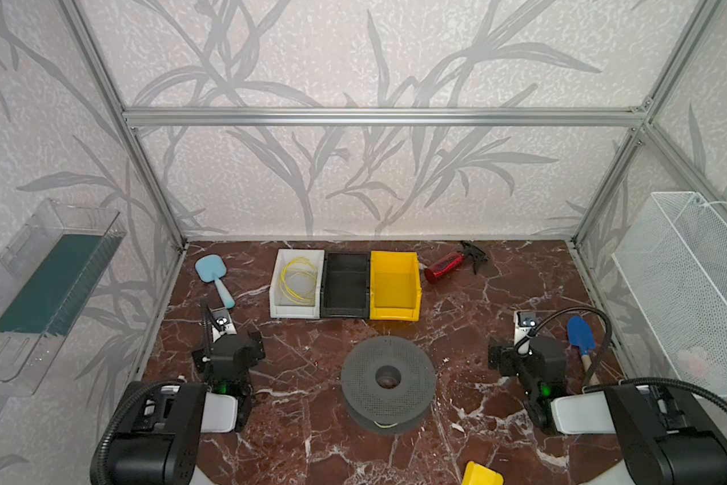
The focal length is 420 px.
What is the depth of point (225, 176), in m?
1.113
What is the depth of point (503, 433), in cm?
88.2
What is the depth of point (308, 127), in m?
1.008
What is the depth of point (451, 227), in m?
1.263
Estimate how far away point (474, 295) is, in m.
1.119
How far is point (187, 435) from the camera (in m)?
0.476
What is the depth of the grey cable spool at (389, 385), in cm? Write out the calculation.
Endpoints: (389, 335), (389, 435)
Physical size ≈ 21.1 cm
Size in pixels = 435 − 335 = 100 px
Distance = focal length × physical size / size in pixels = 420 × 21.1 / 100 = 88.6 cm
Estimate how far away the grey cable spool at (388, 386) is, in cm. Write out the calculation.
Endpoints: (341, 386), (436, 386)
Physical size ≈ 19.9 cm
Size in pixels = 436 − 341 = 95 px
Distance = focal length × physical size / size in pixels = 420 × 19.9 / 95 = 88.0 cm
